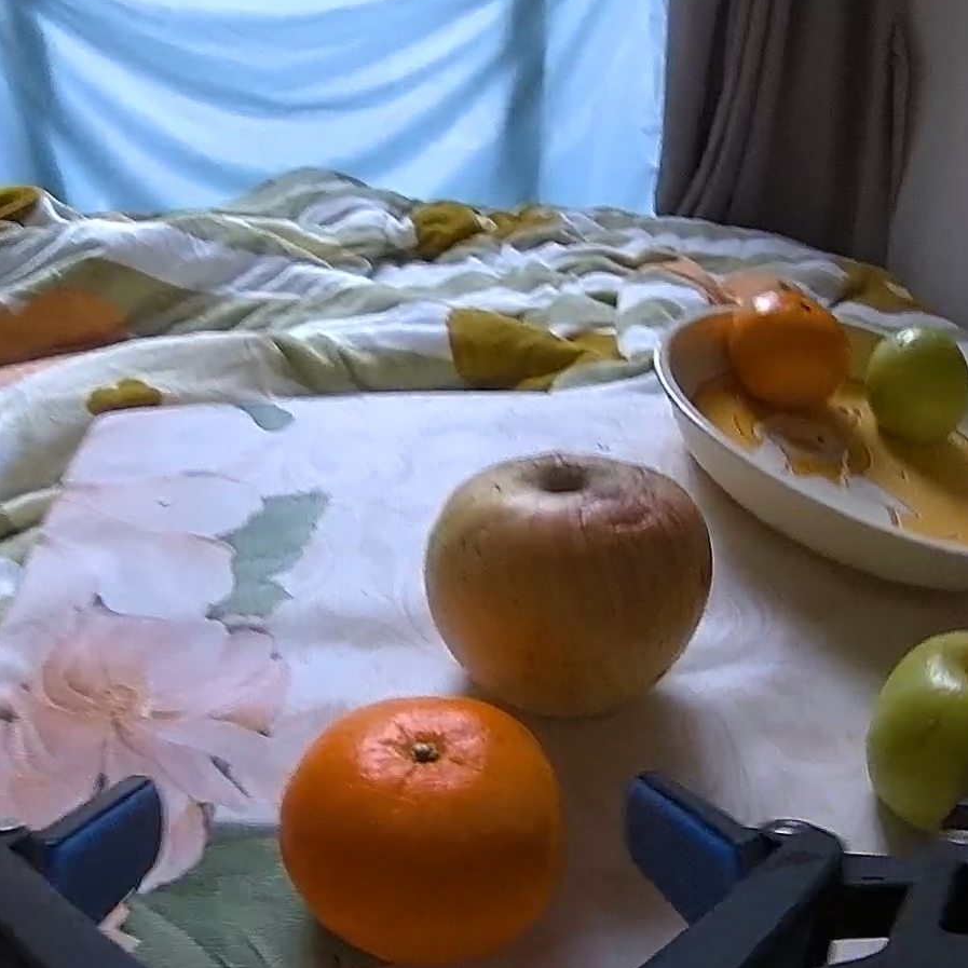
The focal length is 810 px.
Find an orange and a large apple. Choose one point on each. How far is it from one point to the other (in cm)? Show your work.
Orange: at (422, 816), depth ~ 14.0 cm
Large apple: at (962, 723), depth ~ 15.4 cm
Gap in the image plane ~ 12.9 cm
Depth gap = 15.4 - 14.0 = 1.4 cm
Distance = sqrt(gap in the image plane**2 + depth gap**2) = sqrt(12.9**2 + 1.4**2) = 13.0 cm
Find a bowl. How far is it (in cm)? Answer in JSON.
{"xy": [847, 523], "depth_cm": 22.2}
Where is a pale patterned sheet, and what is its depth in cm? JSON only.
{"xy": [223, 586], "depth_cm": 24.9}
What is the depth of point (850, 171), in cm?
117.2
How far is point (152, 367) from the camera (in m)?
0.675
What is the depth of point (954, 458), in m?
0.300
